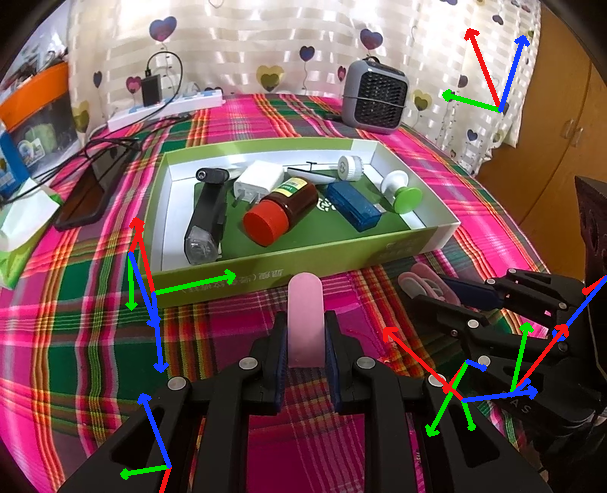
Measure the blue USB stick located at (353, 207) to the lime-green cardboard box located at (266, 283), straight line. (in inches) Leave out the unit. 3.8
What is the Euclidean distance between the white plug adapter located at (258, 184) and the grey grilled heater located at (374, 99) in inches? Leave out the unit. 11.2
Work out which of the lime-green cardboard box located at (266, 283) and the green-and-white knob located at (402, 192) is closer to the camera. lime-green cardboard box
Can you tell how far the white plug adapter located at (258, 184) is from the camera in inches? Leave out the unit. 7.0
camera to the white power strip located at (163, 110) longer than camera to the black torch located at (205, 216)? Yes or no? yes
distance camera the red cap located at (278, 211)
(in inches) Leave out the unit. 5.8
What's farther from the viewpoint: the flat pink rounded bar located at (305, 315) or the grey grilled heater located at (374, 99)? grey grilled heater
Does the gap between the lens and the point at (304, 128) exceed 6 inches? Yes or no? yes
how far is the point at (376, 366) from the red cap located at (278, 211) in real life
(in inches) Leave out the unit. 4.3
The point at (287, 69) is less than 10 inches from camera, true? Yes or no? no
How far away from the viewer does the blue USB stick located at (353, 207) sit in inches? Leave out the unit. 7.2
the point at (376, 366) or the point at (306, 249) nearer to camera point at (376, 366)
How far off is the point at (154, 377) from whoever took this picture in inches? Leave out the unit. 3.9
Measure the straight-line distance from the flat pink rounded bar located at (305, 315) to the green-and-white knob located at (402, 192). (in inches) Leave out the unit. 5.9
